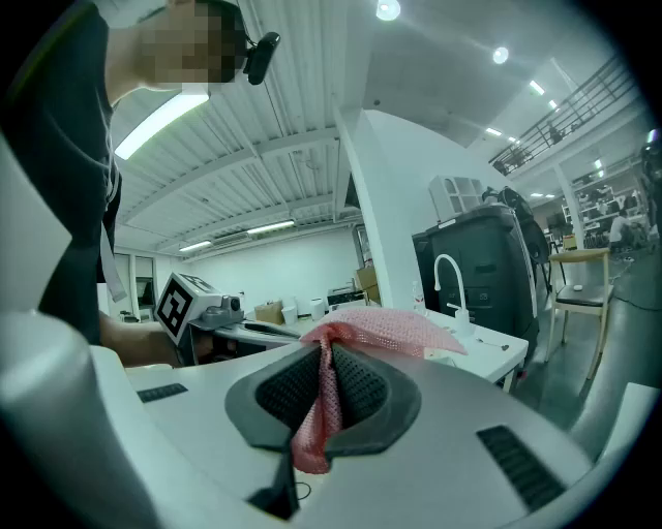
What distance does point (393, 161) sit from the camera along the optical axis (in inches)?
83.71

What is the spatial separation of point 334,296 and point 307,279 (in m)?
2.49

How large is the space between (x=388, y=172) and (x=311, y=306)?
142.19 inches

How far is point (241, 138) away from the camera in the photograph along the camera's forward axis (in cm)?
145.2

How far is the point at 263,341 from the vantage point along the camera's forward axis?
0.14m

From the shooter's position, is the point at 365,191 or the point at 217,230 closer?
the point at 365,191

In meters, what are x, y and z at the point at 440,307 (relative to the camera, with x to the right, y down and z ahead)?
(0.825, 0.340, 1.001)

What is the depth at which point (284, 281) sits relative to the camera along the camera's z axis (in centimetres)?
447.7

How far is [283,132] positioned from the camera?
155.5cm

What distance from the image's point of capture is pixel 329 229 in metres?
4.54

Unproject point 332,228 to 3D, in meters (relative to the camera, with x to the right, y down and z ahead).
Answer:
(0.091, -0.953, 4.435)

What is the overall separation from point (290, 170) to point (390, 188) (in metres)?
1.88

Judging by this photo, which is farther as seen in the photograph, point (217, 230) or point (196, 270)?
point (196, 270)

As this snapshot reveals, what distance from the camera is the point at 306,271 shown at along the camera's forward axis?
4500 millimetres

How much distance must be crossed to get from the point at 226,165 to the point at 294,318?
3.86 meters

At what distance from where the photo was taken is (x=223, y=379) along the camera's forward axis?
0.05 m

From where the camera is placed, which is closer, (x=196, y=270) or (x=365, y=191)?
(x=365, y=191)

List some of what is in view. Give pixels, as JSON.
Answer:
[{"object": "pink mesh scrubber", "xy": [379, 331]}]
